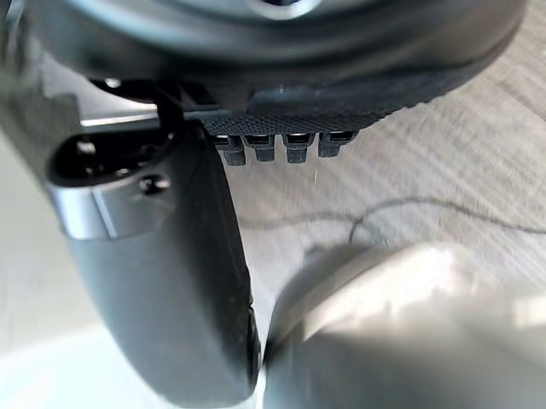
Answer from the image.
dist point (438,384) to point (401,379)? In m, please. Around 0.036 meters.
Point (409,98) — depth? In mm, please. Roughly 63 millimeters.
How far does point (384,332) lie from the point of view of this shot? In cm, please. 12.3 centimeters from the camera.
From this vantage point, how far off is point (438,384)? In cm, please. Close to 12.1 centimeters.
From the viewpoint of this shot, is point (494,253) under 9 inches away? No
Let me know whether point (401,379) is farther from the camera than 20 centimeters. No
